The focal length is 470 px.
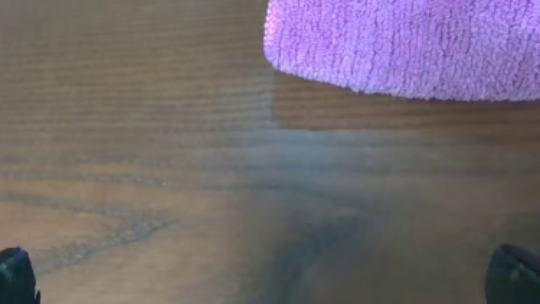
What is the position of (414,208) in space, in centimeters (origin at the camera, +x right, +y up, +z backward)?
(5.7, -2.2, -19.1)

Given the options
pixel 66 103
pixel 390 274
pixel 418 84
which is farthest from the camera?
pixel 66 103

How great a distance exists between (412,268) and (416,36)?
0.300 feet

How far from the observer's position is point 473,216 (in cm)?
18.8

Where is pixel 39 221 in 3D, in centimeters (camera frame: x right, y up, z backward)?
(-10.0, -3.0, -20.2)

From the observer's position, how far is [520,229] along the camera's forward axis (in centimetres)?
18.4

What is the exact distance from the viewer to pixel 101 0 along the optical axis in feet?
0.836

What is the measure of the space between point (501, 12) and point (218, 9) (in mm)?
137

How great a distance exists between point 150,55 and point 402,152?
5.19 inches

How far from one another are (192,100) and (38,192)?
81 millimetres

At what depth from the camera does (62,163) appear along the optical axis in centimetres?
21.3

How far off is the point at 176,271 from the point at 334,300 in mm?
62

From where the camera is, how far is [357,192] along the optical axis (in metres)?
0.196

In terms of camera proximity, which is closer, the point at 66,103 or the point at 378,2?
the point at 378,2

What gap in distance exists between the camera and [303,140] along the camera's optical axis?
0.208 meters

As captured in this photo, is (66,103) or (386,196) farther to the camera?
(66,103)

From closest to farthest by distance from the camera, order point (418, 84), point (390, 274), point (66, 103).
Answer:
point (390, 274), point (418, 84), point (66, 103)

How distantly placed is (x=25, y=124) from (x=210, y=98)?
9.3cm

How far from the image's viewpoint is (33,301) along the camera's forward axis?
9.8 centimetres

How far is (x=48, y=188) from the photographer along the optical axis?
0.684 feet

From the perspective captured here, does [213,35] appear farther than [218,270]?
Yes

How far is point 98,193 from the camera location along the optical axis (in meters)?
0.205

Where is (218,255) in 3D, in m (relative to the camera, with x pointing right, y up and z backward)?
(-0.021, -0.041, -0.190)
